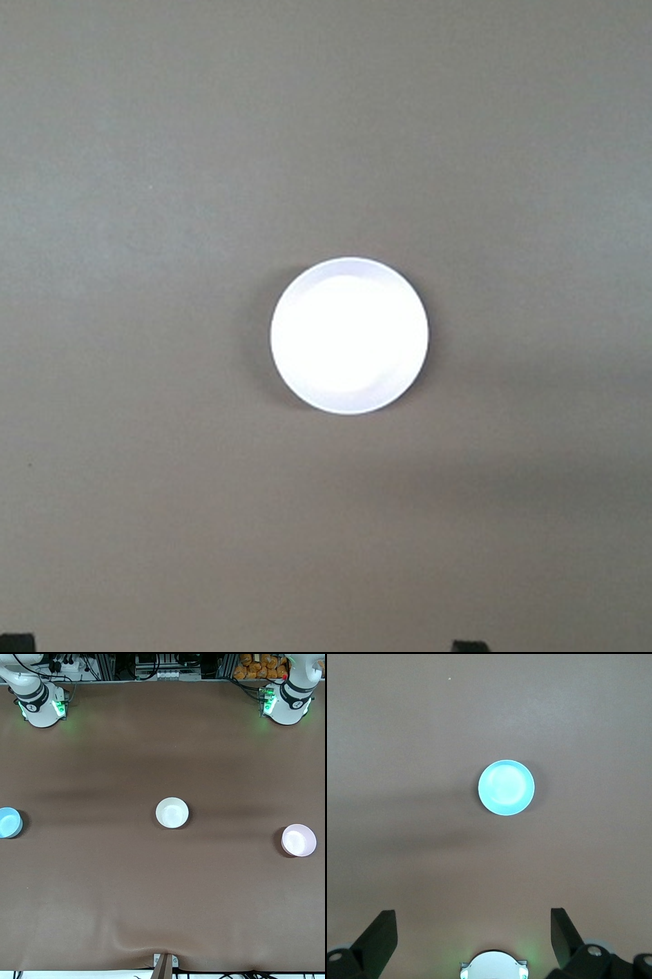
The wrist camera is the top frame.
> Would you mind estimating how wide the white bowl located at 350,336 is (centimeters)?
12.4
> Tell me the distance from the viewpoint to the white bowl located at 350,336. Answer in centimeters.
56.7
